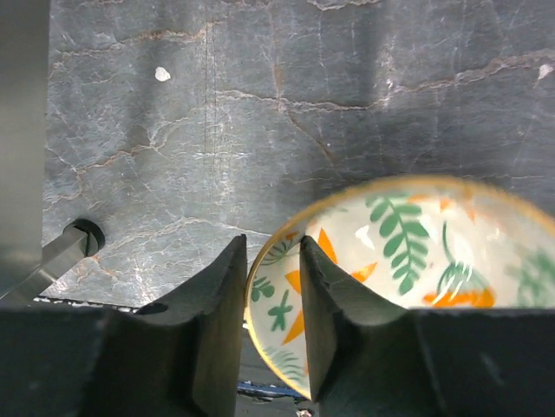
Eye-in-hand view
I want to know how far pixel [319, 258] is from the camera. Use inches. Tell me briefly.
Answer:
The estimated depth of pixel [319, 258] from the camera is 4.6 in.
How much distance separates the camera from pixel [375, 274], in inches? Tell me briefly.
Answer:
Relative to the camera, pixel [375, 274] sits at a depth of 6.3 in.
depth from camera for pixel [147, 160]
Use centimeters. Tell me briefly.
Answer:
The distance from the camera to pixel [147, 160] is 17.6 cm.
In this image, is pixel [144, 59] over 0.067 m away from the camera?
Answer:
Yes.
